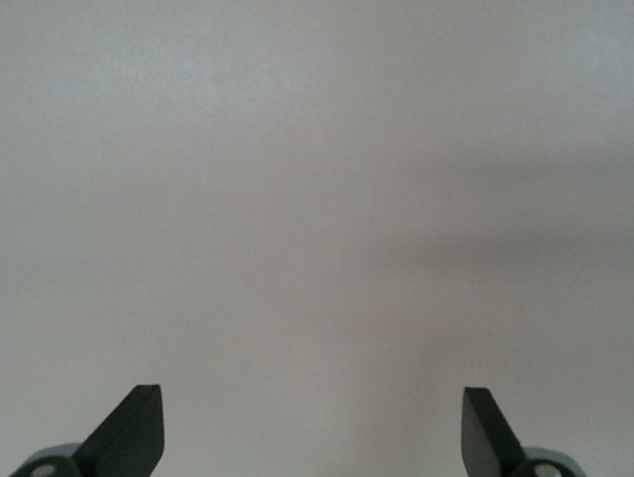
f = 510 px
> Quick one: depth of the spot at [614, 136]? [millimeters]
562 millimeters
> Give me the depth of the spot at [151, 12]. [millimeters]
571 millimeters
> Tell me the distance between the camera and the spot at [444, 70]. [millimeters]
561 millimeters
